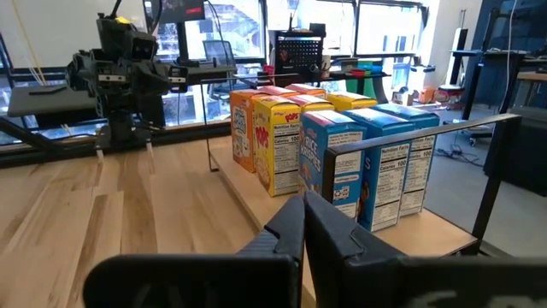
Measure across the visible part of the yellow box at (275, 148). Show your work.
True size ≈ 13.0 cm
Endpoints: (274, 195), (278, 97)
Size in the image = √((278 − 274)² + (195 − 97)²) = 98 px
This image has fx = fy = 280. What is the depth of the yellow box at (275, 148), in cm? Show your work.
Depth = focal length × true size / size in the image = 280 × 13.0 / 98 = 37.1 cm
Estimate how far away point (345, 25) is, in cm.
414.2
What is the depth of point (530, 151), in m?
2.097
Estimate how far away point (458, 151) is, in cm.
291.2
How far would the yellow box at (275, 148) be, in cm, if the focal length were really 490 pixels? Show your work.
Depth = focal length × true size / size in the image = 490 × 13.0 / 98 = 65.0 cm
